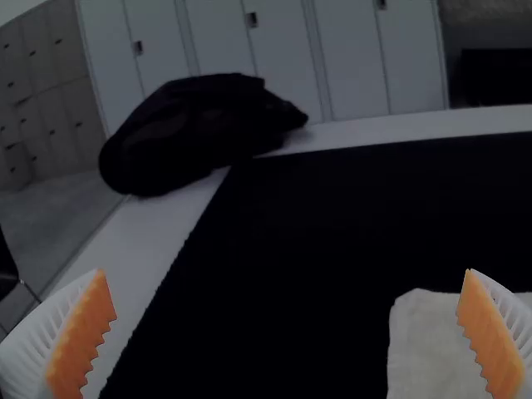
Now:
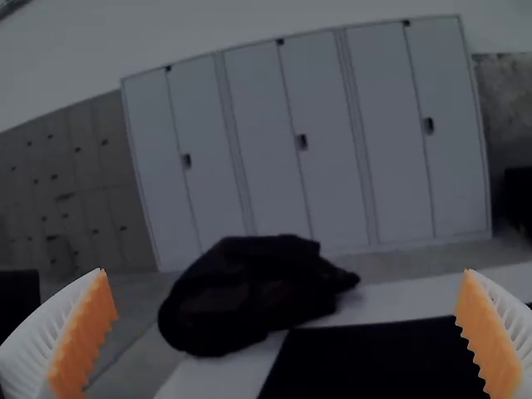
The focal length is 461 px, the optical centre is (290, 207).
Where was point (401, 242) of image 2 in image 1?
[356, 115]
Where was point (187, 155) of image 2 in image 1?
[138, 42]
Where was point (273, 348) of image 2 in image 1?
[217, 179]
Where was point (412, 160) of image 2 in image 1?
[365, 35]
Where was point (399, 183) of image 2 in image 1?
[352, 57]
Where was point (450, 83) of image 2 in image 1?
out of view
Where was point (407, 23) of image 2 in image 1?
out of view
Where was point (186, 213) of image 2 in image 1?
[139, 99]
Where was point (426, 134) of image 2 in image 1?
[378, 9]
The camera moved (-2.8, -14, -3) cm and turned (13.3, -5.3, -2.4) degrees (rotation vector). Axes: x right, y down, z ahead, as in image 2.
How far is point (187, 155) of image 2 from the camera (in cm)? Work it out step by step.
Match in image 1: (138, 42)
Lens distortion: too large to triangulate
Estimated depth: about 365.0 cm
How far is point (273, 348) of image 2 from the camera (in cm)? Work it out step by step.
Match in image 1: (217, 179)
Lens distortion: too large to triangulate
Estimated depth: about 90.1 cm
